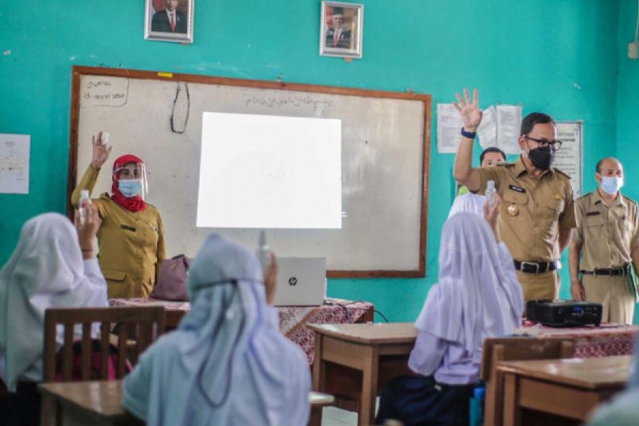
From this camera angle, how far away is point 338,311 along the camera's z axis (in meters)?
5.68

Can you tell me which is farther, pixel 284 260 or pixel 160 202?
pixel 160 202

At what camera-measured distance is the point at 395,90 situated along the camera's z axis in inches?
284

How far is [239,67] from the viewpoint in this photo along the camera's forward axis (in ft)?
22.0

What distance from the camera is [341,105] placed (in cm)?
700

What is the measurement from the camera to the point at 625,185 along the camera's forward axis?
8021mm

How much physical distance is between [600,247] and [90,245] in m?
3.75

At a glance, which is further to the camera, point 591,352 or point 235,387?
point 591,352

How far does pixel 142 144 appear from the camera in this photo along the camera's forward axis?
6.39 meters

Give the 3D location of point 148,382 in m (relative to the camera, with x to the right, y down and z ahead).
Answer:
(-0.42, 0.42, 2.58)

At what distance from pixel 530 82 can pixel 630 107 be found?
906 millimetres

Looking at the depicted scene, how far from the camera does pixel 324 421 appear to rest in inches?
242

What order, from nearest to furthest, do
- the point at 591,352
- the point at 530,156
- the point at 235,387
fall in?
the point at 235,387, the point at 591,352, the point at 530,156

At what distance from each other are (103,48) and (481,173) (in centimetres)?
246

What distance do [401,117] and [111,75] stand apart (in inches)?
80.5

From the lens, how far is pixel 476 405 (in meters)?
3.67

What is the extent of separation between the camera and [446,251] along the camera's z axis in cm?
407

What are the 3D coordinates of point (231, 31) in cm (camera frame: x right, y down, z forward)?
(-57, -118, 668)

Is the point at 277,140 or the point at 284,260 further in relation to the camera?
the point at 277,140

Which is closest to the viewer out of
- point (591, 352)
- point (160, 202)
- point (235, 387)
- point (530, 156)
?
point (235, 387)

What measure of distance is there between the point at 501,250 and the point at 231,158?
8.70ft

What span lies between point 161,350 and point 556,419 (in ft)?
5.32

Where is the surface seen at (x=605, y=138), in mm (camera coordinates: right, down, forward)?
(2266, -594, 8089)
